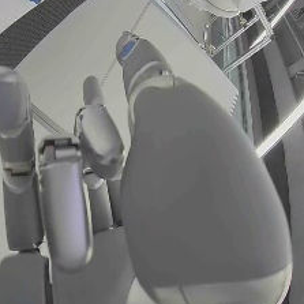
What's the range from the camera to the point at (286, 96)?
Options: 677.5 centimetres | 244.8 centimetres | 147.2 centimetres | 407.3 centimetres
244.8 centimetres
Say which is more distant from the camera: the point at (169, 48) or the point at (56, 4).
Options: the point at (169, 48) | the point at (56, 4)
the point at (169, 48)
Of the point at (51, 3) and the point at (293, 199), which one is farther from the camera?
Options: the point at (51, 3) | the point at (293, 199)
the point at (293, 199)
